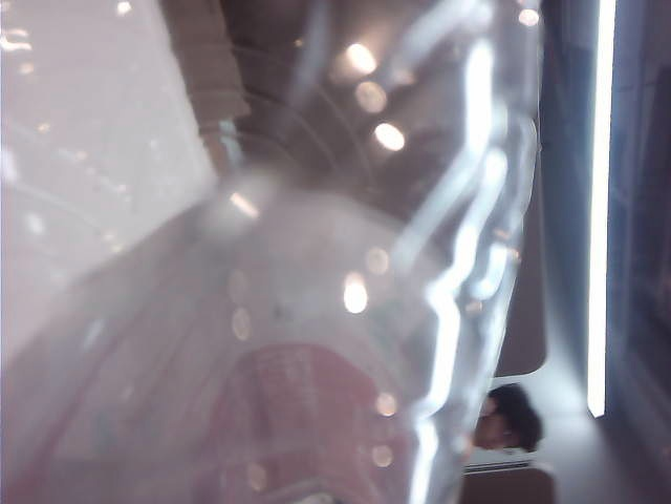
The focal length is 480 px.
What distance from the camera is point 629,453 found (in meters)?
3.703

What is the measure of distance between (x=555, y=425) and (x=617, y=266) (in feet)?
4.594

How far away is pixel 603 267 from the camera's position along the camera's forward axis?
3738 millimetres

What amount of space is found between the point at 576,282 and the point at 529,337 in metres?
3.612

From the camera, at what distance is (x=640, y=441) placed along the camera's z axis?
3728mm

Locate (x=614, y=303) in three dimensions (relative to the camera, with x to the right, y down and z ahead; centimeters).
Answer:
(219.7, 42.9, 385.3)

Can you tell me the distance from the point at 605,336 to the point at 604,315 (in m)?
0.209

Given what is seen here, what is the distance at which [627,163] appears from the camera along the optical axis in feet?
11.707

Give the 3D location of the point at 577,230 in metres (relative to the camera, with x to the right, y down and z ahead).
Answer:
(1.869, -0.159, 3.800)

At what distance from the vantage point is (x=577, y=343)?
3880 mm

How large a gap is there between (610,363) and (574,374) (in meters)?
0.310

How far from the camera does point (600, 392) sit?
3.931 m

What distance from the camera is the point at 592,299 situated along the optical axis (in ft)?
12.319

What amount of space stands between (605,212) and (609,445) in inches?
72.64

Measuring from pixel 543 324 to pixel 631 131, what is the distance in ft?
11.638

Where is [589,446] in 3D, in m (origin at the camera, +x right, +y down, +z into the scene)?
(1.994, 1.575, 3.848)

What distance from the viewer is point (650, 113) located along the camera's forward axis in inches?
131.50

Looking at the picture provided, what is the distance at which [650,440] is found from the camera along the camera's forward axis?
3635 millimetres
